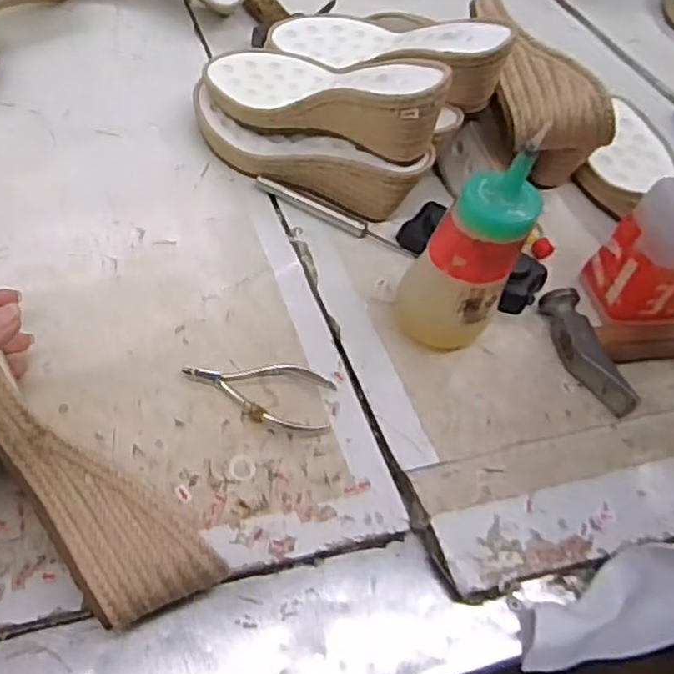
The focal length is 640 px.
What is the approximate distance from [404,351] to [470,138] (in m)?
0.204

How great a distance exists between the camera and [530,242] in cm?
56.8

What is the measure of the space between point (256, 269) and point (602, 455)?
265 mm

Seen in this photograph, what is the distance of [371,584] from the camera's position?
404mm

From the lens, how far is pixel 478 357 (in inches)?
19.61

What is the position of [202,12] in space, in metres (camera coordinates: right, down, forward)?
(-0.154, -0.368, 0.683)

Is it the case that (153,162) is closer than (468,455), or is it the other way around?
(468,455)

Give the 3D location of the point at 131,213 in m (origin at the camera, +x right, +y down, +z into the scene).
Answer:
(-0.171, -0.103, 0.498)

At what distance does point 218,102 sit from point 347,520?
0.364 m

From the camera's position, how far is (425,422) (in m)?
0.458

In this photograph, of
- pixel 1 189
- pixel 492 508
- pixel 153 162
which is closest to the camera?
pixel 492 508

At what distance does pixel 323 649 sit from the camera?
1.238 ft

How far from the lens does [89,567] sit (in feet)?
1.032

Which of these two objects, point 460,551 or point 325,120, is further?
point 325,120

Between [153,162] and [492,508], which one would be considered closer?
[492,508]

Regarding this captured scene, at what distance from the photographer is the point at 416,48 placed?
53.2cm

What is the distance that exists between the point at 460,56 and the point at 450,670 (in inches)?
16.22

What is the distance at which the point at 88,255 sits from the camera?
1.520ft

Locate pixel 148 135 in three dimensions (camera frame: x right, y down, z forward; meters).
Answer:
(-0.174, -0.187, 0.553)

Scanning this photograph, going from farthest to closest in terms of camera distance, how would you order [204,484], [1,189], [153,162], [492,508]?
[153,162]
[1,189]
[492,508]
[204,484]

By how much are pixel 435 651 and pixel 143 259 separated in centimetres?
32.3

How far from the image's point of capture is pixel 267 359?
452 millimetres

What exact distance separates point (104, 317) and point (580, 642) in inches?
13.82
